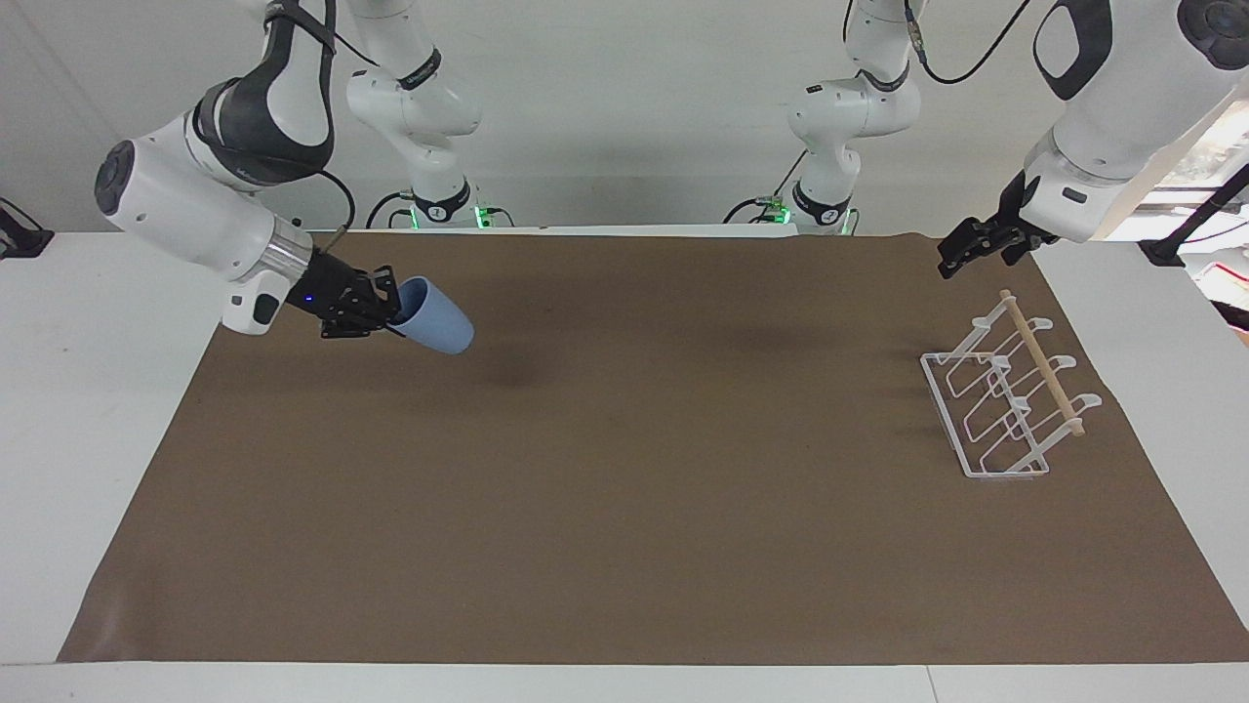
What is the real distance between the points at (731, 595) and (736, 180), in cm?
142.4
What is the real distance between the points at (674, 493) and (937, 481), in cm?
41.0
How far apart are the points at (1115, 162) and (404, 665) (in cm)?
95.4
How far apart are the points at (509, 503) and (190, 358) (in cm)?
63.7
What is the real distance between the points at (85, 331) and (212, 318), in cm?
21.4
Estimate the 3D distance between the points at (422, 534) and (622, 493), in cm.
29.9
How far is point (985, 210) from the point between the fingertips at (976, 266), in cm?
12.4
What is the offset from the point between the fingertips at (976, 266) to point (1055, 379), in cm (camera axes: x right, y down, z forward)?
15.6, 14.8, 7.6
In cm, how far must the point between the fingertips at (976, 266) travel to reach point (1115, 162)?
23.5
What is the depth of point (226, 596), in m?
0.822
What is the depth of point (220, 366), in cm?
103.6
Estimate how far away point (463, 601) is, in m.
0.822
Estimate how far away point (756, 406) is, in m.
1.012
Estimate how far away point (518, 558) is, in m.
0.858
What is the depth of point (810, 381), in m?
1.042
